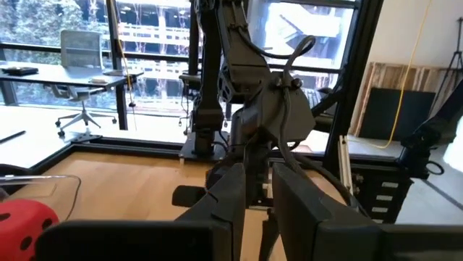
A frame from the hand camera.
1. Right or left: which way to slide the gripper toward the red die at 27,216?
left
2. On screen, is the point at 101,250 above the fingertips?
no
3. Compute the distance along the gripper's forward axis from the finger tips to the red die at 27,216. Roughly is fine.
16 cm
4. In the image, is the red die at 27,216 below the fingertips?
yes
